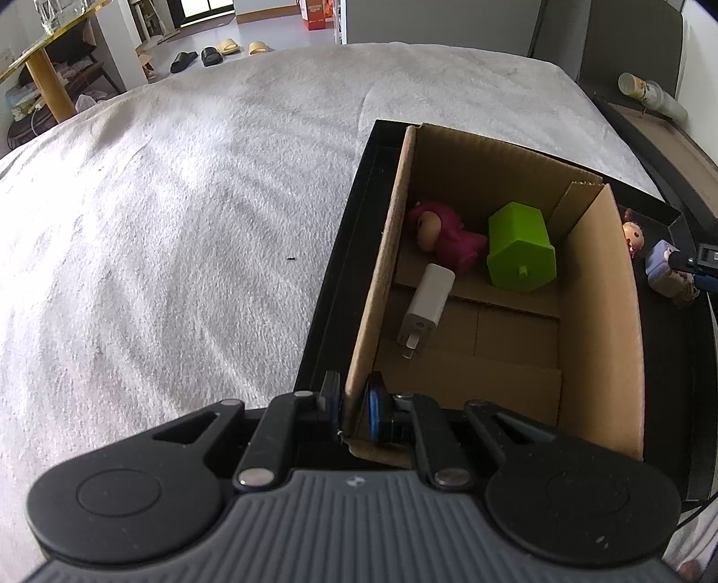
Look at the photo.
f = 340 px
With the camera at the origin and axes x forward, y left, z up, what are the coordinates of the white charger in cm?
(18.9, -4.2, -0.9)
